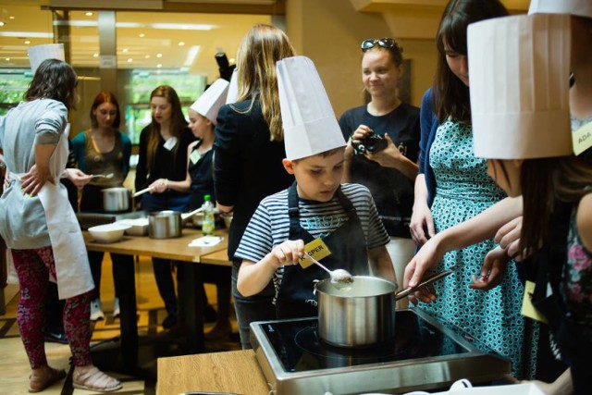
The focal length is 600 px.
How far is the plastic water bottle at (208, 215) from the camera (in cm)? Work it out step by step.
Edges: (208, 194), (208, 235)
Real size ≈ 19.5 cm
Size in the image = 235 − 194 = 41 px
Depth = focal length × real size ÷ size in the image = 600 × 19.5 ÷ 41 = 285.4 cm
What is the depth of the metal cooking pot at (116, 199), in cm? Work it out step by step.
Edges: (102, 199), (131, 199)
Real size ≈ 15.6 cm
Size in the image = 131 − 102 = 29 px
Depth = focal length × real size ÷ size in the image = 600 × 15.6 ÷ 29 = 322.8 cm
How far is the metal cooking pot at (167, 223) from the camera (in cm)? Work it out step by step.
Edges: (148, 224), (181, 224)
Real size ≈ 16.0 cm
Size in the image = 181 − 148 = 33 px
Depth = focal length × real size ÷ size in the image = 600 × 16.0 ÷ 33 = 290.9 cm
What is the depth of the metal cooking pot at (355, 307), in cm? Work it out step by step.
Edges: (318, 311), (395, 311)
Real size ≈ 12.7 cm
Size in the image = 395 − 318 = 77 px
Depth = focal length × real size ÷ size in the image = 600 × 12.7 ÷ 77 = 99.0 cm
